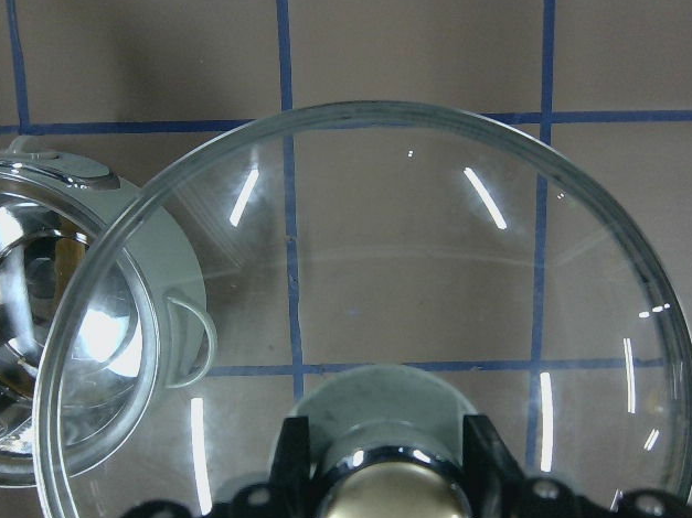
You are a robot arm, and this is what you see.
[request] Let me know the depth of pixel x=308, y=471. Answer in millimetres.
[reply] Somewhere near 140 millimetres.
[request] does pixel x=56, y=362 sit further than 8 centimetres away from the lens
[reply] Yes
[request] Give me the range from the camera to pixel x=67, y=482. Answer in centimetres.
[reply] I'd estimate 19.1 centimetres.
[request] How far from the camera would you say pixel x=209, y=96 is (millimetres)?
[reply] That's 465 millimetres.
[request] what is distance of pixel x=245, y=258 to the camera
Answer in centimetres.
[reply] Pixel x=245, y=258 sits about 49.0 centimetres away.
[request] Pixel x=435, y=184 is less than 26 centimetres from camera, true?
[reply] No
